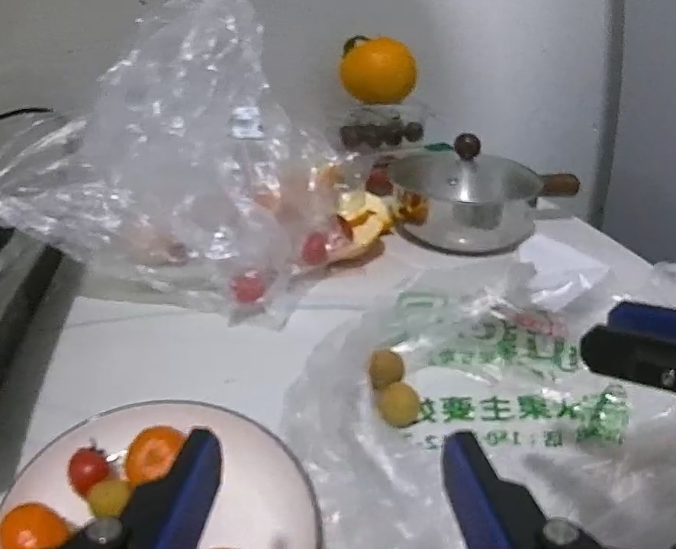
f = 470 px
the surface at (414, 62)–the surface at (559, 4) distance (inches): 16.0
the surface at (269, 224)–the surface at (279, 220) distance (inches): 0.6
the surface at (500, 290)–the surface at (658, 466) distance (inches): 6.3
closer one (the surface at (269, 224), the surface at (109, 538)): surface at (109, 538)
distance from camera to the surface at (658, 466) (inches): 8.5
